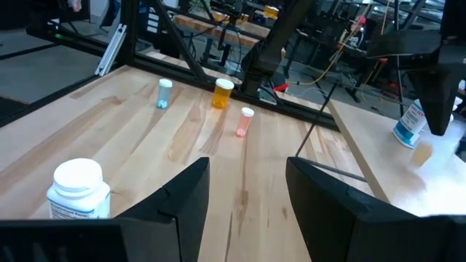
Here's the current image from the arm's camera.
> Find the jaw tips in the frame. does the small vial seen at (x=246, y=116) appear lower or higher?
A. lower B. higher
B
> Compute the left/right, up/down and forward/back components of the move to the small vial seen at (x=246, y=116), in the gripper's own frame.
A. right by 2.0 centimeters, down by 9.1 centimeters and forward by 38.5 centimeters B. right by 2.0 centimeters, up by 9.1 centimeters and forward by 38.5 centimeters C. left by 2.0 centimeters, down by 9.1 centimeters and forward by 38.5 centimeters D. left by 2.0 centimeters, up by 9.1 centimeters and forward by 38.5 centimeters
A
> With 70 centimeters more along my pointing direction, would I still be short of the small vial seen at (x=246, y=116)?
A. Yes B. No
B
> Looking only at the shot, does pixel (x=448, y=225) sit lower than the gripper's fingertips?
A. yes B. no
A
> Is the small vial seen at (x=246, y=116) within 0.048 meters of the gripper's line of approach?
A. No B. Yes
A
